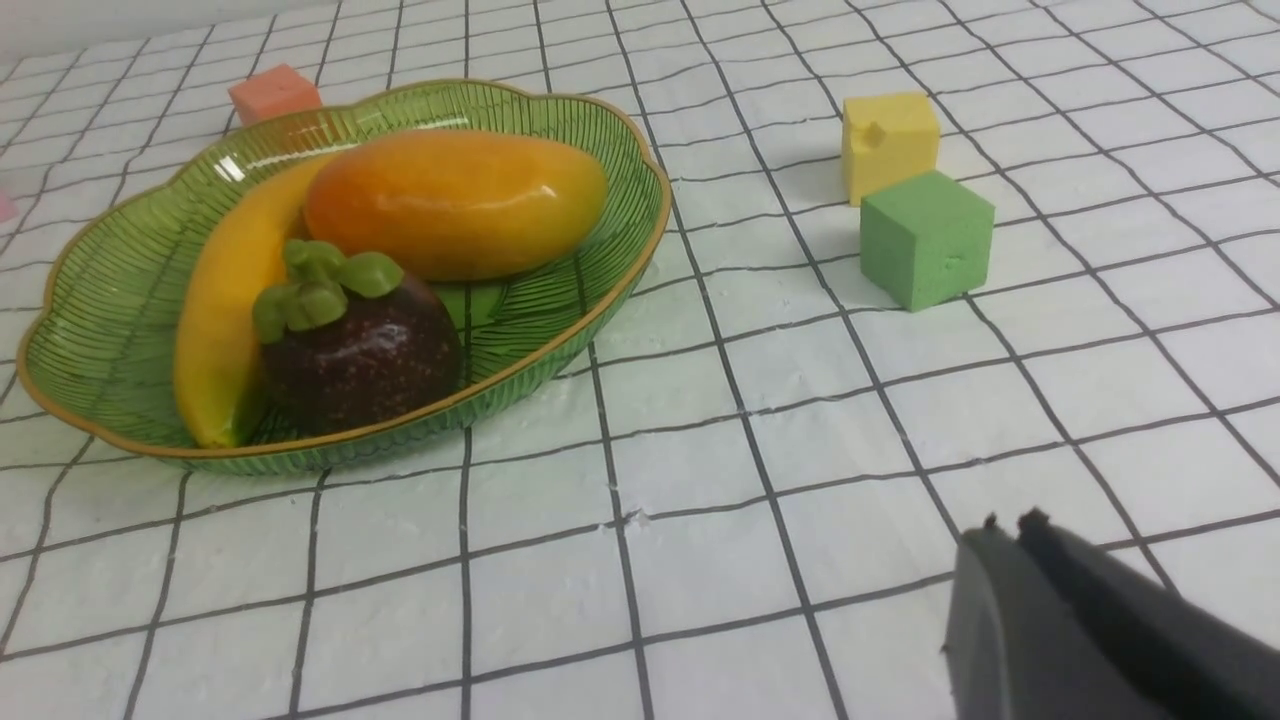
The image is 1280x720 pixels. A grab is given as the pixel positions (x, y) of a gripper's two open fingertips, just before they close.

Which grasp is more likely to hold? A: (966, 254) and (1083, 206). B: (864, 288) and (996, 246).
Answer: B

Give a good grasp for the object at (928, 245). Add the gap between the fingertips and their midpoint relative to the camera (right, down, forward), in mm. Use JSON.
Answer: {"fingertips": [[855, 216], [1006, 309]], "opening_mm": 81, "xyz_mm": [101, -45, 347]}

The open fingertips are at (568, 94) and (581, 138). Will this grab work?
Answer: No

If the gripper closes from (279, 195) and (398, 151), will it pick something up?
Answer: No

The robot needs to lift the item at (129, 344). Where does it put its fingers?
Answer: [[391, 180], [394, 139]]

